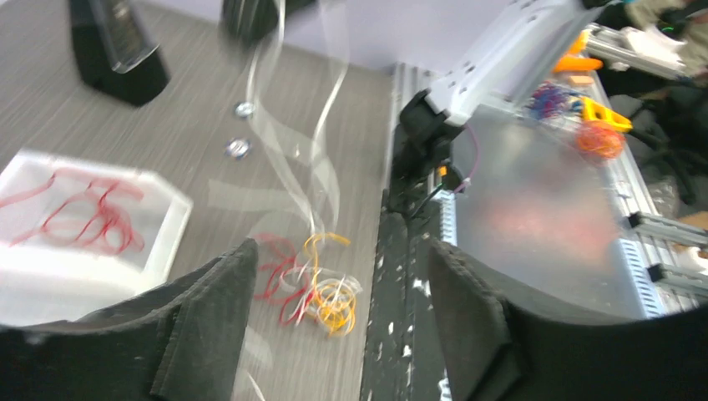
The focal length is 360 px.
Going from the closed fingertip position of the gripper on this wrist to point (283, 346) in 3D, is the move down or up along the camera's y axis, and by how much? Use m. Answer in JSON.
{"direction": "down", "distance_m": 0.154}

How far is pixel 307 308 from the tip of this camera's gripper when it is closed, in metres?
0.335

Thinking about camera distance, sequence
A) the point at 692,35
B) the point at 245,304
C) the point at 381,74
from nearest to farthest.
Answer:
the point at 245,304 → the point at 381,74 → the point at 692,35

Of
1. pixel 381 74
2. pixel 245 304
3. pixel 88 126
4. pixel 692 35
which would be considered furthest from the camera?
pixel 692 35

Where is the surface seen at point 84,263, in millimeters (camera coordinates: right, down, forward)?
(-263, 61, 349)

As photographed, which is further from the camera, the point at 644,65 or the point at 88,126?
the point at 644,65

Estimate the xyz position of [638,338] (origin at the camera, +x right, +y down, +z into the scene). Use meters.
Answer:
(0.037, 0.018, 0.046)

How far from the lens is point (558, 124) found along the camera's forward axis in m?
0.834

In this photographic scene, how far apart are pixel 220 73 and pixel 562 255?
685 millimetres

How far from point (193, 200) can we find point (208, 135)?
12.3 cm

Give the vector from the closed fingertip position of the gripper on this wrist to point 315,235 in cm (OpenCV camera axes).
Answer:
(-5.3, 3.0, 37.1)

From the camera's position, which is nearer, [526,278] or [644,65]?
[526,278]

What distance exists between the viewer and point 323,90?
27.57 inches

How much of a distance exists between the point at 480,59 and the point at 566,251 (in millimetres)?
373

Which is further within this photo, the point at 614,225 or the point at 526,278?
the point at 614,225

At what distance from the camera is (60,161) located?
1.319 ft

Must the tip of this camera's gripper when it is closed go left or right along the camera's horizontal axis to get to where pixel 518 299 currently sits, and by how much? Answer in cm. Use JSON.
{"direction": "right", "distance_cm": 4.1}

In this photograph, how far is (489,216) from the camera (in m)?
0.623

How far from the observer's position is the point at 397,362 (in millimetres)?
449

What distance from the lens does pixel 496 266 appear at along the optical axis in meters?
0.567

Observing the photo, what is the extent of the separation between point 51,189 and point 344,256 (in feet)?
1.206

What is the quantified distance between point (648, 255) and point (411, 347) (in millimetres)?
529

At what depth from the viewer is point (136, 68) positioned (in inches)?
20.82

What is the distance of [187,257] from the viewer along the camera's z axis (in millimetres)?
456

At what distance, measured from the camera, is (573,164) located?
76.7 cm

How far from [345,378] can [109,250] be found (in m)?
0.323

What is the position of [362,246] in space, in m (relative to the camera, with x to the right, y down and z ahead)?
(0.013, 0.067, 0.530)
